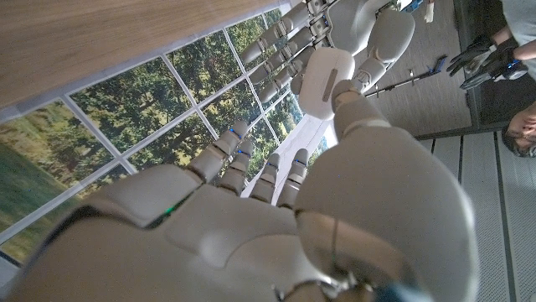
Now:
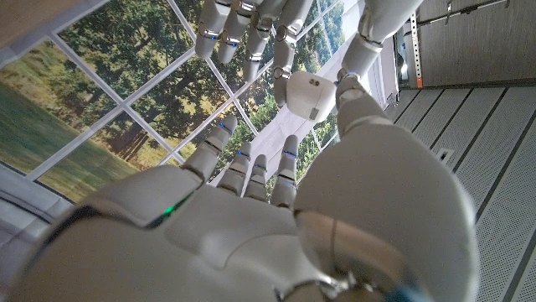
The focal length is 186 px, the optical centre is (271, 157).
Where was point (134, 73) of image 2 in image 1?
[136, 129]
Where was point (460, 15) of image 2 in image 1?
[385, 91]
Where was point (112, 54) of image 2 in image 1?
[118, 113]
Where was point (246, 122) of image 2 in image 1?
hidden
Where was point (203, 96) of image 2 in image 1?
[198, 149]
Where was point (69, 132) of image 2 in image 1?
[55, 188]
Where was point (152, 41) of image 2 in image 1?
[156, 103]
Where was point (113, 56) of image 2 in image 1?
[118, 114]
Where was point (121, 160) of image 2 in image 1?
hidden
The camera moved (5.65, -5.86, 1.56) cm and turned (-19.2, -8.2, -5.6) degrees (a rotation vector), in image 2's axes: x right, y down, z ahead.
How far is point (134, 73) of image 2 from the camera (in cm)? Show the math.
Match in image 1: (136, 129)
Lens distortion: small, but non-square pixels can throw off triangulation
Estimated depth ≈ 37.5 cm
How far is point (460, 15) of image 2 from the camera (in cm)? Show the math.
Match in image 1: (385, 91)
Lens distortion: small, but non-square pixels can throw off triangulation
Estimated depth ≈ 140.0 cm
